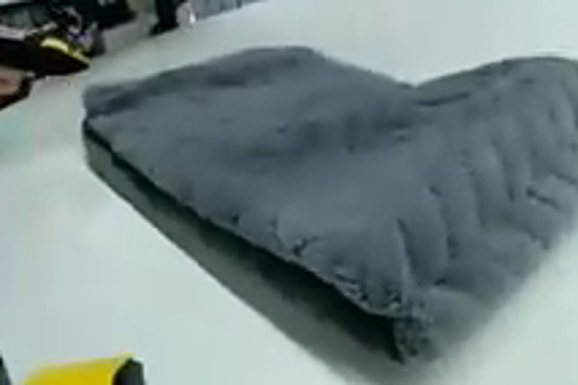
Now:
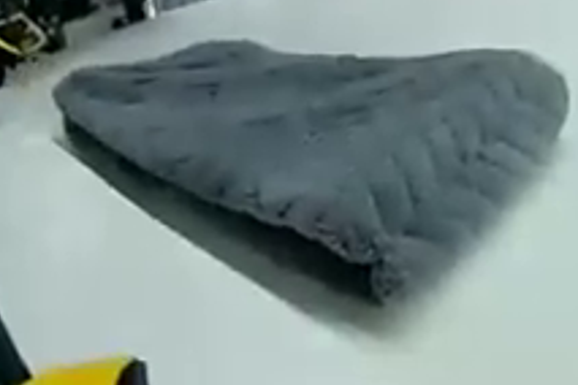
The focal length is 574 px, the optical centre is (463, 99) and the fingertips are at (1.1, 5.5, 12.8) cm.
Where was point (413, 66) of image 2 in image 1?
[465, 77]
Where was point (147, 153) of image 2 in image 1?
[166, 171]
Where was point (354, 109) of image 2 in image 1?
[398, 123]
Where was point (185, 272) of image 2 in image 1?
[199, 303]
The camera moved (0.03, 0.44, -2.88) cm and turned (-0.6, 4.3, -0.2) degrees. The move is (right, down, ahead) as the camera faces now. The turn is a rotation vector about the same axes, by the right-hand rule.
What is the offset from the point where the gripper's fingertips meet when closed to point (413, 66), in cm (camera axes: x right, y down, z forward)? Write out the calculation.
In image 1: (465, 77)
Lens distortion: small
With the camera's turn undone = (465, 77) rotated by (0.6, -4.3, 0.2) degrees = (422, 71)
Disparity in x = 422 - 413 = 9 px, too small to triangulate
Depth ≈ 34.6 cm
Right of the camera = (x - centre x) * depth / focal length = (413 - 463) * 34.6 / 574 = -3.0 cm
Down from the camera = (y - centre y) * depth / focal length = (66 - 99) * 34.6 / 574 = -2.0 cm
Offset = (right, down, depth) - fingertips = (-3.0, -2.0, 34.6) - (1.1, 5.5, 12.8) = (-4.1, -7.5, 21.8) cm
Would the fingertips close on that exact spot? no
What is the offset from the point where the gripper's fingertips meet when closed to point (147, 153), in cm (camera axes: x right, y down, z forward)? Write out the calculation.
In image 1: (166, 171)
Lens distortion: too large to triangulate
Depth ≈ 30.1 cm
Right of the camera ≈ -18.6 cm
Down from the camera ≈ 3.2 cm
Offset = (right, down, depth) - fingertips = (-18.6, 3.2, 30.1) - (1.1, 5.5, 12.8) = (-19.7, -2.3, 17.3) cm
Would the fingertips close on that exact spot? no
